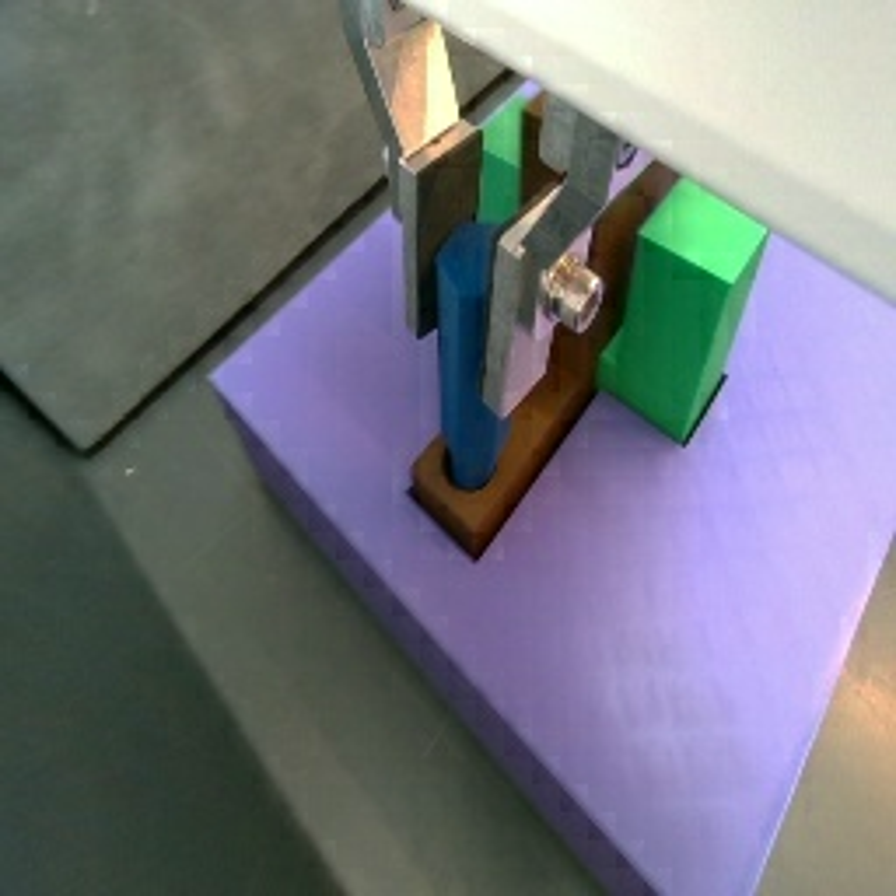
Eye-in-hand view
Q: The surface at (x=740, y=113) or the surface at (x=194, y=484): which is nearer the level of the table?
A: the surface at (x=194, y=484)
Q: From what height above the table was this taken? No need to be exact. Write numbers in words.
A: twenty-two centimetres
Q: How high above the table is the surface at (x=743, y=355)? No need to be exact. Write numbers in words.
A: five centimetres
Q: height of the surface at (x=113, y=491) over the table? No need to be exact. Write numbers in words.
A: zero centimetres
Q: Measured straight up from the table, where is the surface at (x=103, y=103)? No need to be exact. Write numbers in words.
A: nine centimetres
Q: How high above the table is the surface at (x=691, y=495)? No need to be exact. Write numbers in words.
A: five centimetres
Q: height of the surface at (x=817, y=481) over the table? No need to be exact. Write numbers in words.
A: five centimetres
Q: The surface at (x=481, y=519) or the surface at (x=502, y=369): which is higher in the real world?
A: the surface at (x=502, y=369)
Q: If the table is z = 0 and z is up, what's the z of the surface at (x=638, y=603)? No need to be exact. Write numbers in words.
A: five centimetres
